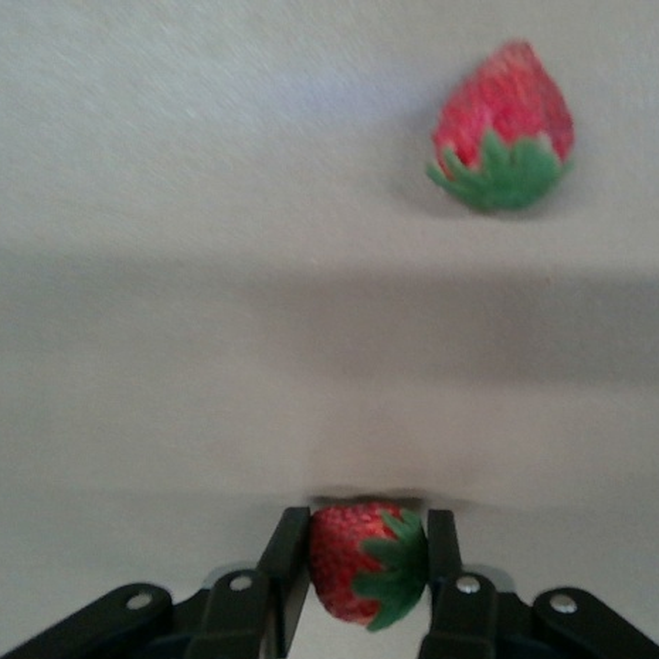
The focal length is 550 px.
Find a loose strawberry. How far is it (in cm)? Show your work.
Location: (508, 128)
Opposite edges: (449, 193), (556, 85)
Apparent span = √((556 - 449)² + (193 - 85)²) = 152 px
Actual span ≈ 3.1 cm
Distance = focal length × actual span / apparent span = 550 × 3.1 / 152 = 11.2 cm
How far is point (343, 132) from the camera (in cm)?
13.7
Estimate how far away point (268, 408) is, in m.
0.157
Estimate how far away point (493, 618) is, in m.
0.107
